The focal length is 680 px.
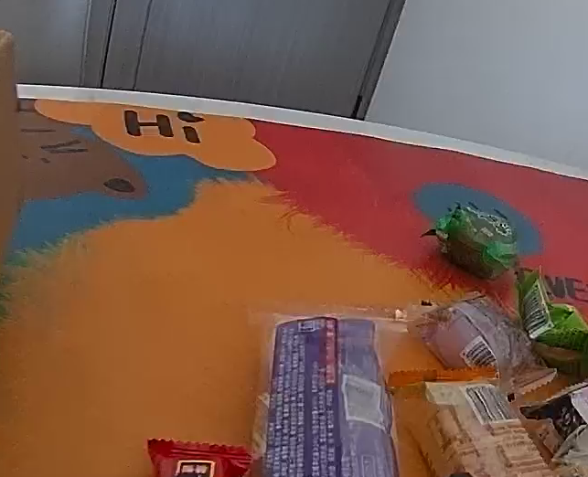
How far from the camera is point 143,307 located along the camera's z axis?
0.28m

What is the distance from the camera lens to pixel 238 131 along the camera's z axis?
469 millimetres

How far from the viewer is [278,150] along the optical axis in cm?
45.8

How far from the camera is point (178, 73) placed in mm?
1915

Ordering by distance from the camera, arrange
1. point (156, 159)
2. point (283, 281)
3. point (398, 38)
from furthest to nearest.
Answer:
point (398, 38), point (156, 159), point (283, 281)

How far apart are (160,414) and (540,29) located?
1.30 m

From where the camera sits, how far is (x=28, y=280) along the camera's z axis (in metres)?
0.28

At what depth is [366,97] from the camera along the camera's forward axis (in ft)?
6.86

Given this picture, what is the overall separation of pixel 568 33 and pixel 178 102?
998 millimetres

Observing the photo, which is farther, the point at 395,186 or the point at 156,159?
the point at 395,186

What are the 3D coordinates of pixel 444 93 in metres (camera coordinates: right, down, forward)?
(0.374, -0.370, 1.662)

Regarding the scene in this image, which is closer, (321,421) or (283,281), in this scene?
(321,421)

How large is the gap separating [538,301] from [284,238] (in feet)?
0.44

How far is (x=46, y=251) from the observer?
0.30 m

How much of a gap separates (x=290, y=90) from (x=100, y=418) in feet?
6.13

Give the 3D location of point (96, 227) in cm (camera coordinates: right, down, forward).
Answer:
(-9.7, -0.7, 32.7)

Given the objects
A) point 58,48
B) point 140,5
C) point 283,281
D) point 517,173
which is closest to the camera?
point 283,281

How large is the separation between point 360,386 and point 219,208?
0.559ft

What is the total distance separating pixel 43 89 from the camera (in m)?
0.46

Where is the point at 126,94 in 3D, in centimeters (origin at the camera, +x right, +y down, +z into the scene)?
(-12.1, -10.7, 48.0)

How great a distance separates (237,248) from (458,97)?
1371mm

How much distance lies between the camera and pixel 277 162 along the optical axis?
17.32 inches

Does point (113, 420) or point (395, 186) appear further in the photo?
point (395, 186)
